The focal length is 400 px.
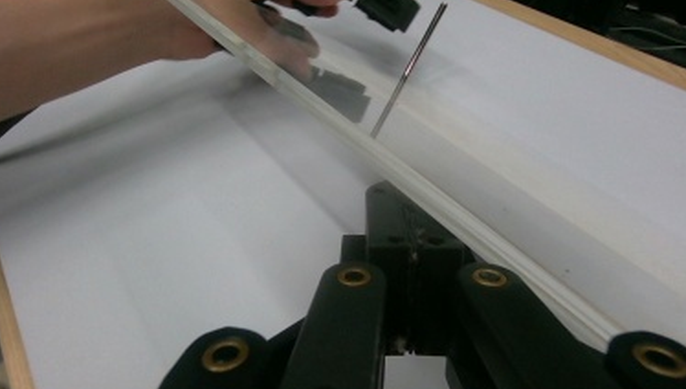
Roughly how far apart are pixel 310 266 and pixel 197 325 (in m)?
0.067

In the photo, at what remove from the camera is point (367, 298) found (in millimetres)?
66

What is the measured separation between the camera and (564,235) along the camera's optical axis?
0.241m

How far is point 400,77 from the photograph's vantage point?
0.363 meters

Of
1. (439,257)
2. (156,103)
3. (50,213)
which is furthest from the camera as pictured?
(156,103)

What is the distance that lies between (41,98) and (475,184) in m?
0.291

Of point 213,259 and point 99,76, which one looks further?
point 99,76

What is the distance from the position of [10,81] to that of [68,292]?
13.2cm

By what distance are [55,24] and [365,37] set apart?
26.5 cm

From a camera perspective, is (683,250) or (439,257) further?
(683,250)

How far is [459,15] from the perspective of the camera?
1.462 feet

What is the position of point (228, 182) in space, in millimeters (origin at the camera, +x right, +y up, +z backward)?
(-79, 8, -279)

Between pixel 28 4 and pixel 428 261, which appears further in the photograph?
pixel 28 4

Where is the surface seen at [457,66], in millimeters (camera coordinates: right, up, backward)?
(109, 121, -374)

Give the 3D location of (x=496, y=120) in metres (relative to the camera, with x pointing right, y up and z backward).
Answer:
(0.125, 0.060, -0.319)

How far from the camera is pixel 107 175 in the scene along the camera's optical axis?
28.7cm

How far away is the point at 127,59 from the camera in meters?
0.276

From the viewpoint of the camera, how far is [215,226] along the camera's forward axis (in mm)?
254

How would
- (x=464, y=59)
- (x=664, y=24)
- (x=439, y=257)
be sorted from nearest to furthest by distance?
(x=439, y=257) < (x=464, y=59) < (x=664, y=24)

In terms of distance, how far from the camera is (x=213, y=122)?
324 mm

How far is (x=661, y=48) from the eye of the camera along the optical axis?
5.312ft

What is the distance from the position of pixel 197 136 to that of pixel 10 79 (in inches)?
4.42

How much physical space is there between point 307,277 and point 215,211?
0.262 ft
